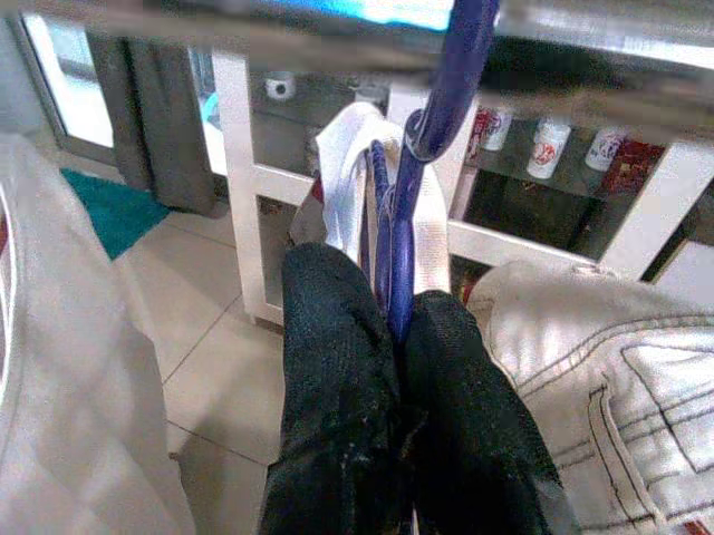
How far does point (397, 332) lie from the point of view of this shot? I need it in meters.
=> 0.083 meters
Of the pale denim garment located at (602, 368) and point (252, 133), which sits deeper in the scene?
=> point (252, 133)
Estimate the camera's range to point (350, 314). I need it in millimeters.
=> 71 millimeters
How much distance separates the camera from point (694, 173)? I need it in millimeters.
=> 594 millimeters
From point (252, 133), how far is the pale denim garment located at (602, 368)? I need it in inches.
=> 28.8 inches
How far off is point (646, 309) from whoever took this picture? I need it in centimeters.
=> 19.4 centimeters
